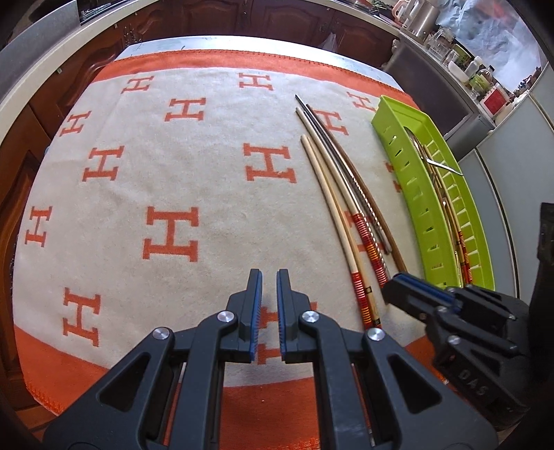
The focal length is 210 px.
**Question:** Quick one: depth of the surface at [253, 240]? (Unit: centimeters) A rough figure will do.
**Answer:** 17

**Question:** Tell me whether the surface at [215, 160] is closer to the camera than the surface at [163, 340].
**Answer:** no

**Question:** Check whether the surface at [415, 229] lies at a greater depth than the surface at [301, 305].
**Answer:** yes

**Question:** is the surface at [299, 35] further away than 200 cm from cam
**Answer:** no

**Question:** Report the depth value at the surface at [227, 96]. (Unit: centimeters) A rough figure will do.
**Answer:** 23

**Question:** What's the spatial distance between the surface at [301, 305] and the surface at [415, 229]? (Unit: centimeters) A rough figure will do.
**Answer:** 19

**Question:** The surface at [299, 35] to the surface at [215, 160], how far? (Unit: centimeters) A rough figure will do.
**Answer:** 97

